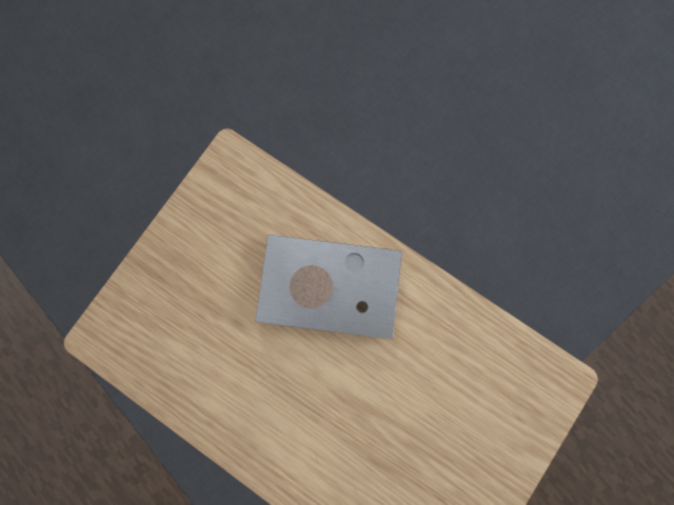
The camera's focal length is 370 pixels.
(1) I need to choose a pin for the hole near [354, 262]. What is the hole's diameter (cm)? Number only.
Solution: 1.7
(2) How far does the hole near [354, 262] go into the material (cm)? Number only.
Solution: 1.0
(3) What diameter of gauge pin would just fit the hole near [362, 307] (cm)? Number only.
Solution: 1.0
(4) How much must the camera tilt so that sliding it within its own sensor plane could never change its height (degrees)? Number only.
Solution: 7
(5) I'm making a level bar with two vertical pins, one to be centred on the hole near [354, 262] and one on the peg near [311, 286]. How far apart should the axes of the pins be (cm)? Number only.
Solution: 4.3
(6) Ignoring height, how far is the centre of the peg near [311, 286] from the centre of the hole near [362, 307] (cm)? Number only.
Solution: 4.7
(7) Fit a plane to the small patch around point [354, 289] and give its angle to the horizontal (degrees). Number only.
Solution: 0
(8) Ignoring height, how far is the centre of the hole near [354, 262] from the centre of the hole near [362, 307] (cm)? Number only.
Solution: 4.0
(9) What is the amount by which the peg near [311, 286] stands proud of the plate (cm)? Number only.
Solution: 1.0
